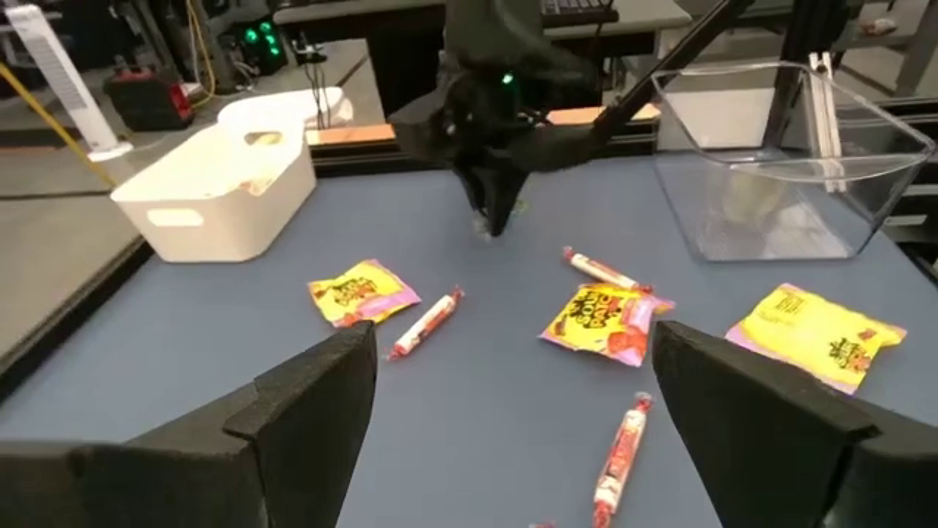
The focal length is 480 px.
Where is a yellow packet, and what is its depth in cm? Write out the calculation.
Pixel: (367, 294)
Opposite edges: (322, 311), (399, 280)
Apparent size = √((399 - 322)² + (311 - 280)²) = 83 px
Real size ≈ 7.2 cm
Depth = focal length · real size / apparent size = 480 · 7.2 / 83 = 41.6 cm
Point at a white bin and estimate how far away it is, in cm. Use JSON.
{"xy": [210, 203], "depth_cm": 44.4}
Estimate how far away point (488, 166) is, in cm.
38.1
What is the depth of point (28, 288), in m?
2.087
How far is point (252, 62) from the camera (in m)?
4.202
